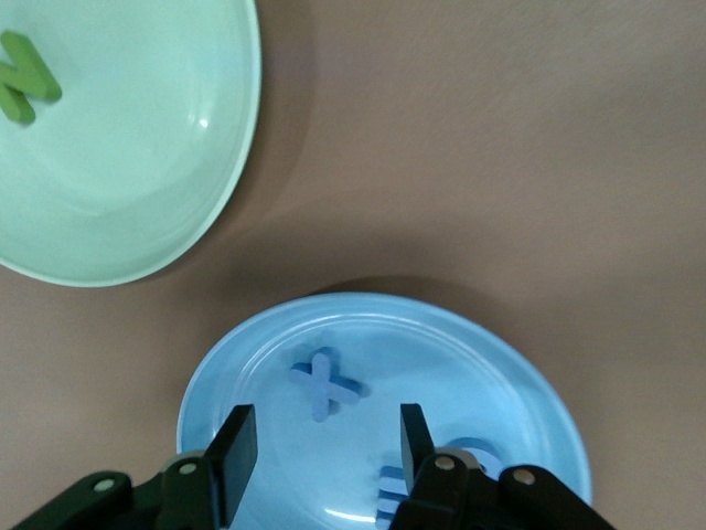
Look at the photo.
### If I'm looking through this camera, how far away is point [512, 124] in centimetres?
17.1

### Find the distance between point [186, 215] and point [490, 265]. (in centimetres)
13.5

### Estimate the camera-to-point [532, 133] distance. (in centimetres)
17.0

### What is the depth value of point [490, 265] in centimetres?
18.7

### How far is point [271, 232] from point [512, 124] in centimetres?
11.5

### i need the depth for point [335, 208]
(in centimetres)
19.4

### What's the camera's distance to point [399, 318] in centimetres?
18.4

